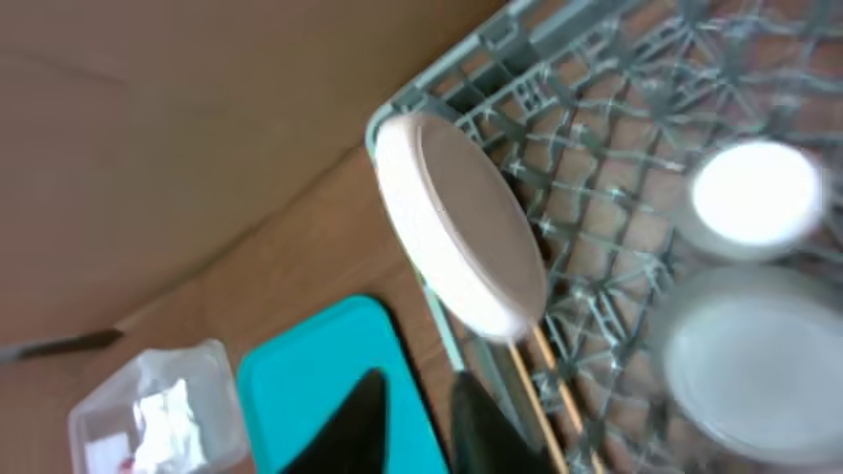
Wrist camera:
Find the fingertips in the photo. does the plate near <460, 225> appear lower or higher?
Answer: higher
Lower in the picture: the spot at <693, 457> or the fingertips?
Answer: the spot at <693, 457>
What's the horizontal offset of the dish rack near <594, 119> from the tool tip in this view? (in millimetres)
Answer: right by 156 mm
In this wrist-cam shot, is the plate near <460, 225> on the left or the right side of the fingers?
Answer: right
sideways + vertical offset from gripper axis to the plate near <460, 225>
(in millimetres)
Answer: right by 24 mm, down by 28 mm
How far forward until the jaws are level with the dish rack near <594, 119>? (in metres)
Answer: around 0.319 m
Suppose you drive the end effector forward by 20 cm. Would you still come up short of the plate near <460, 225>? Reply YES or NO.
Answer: NO
